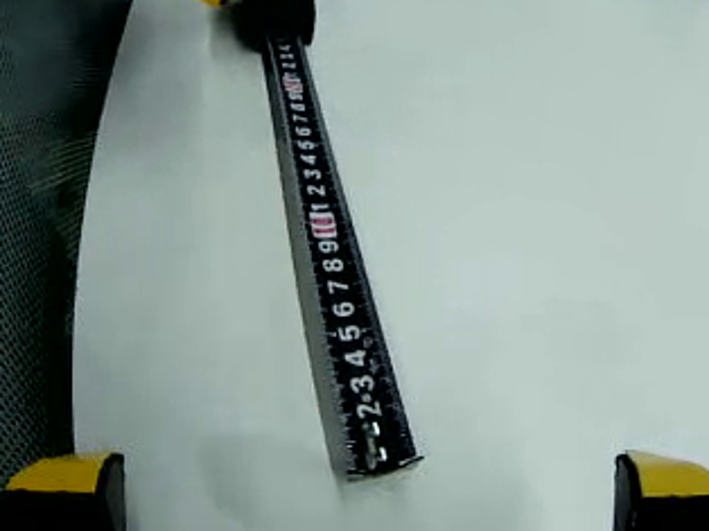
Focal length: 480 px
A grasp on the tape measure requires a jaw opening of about 3 centimetres.
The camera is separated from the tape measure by 16 centimetres.
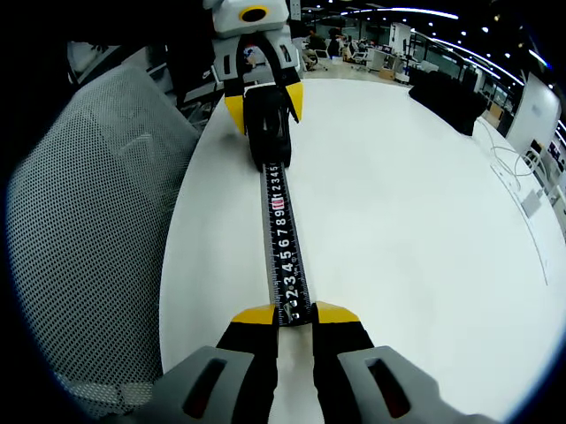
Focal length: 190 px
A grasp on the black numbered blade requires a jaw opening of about 2 centimetres.
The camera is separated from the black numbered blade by 12 centimetres.
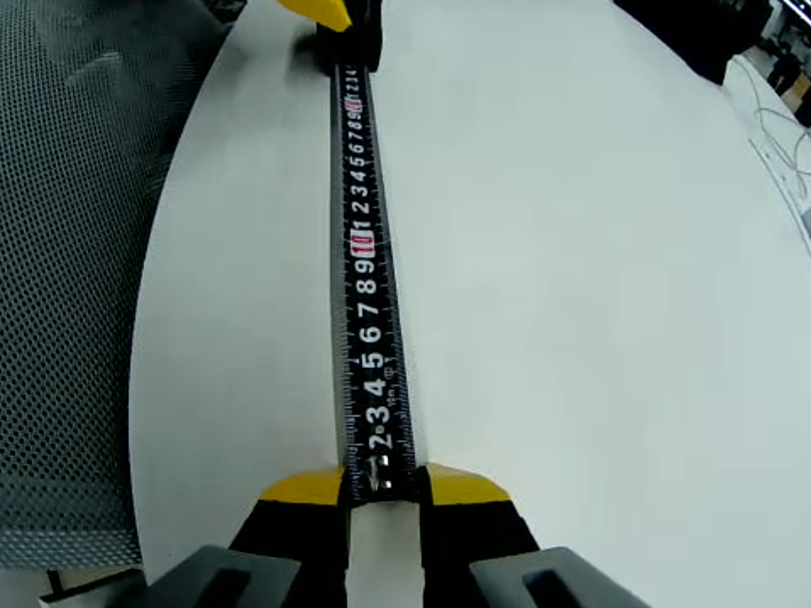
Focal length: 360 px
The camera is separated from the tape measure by 13 centimetres.
